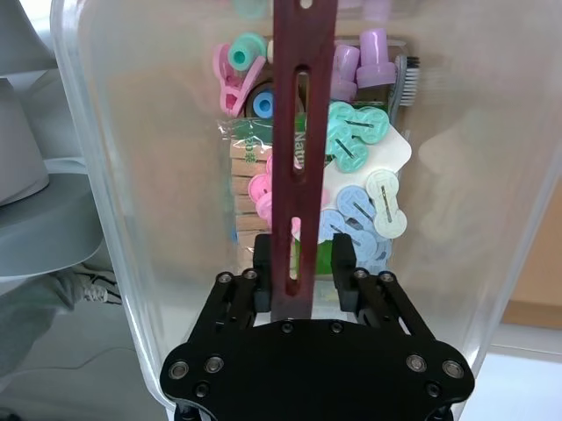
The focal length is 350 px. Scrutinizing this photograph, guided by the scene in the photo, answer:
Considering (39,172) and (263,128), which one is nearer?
(263,128)

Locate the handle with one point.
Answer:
[303,131]

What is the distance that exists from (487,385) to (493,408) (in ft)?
0.10

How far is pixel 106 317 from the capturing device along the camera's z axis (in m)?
1.19

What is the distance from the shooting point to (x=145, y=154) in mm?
197

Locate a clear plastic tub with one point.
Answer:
(149, 174)

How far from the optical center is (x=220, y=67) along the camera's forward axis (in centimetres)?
24.1

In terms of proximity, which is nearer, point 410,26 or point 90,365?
point 410,26

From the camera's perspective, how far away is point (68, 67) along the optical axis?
5.41 inches

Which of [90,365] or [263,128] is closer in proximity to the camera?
[263,128]

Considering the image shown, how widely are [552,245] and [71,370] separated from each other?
1606 millimetres

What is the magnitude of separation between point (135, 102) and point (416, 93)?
0.19 m

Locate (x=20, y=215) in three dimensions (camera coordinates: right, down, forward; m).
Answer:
(-0.256, 0.004, 0.338)

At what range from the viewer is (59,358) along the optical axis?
52.05 inches

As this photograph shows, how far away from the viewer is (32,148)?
1.268 feet

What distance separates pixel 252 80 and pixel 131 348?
1271 millimetres

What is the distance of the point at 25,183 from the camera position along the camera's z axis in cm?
36.7

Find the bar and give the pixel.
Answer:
[303,256]

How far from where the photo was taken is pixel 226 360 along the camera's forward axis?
4.41 inches

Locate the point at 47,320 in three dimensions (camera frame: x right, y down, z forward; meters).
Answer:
(-0.678, 0.321, 1.000)
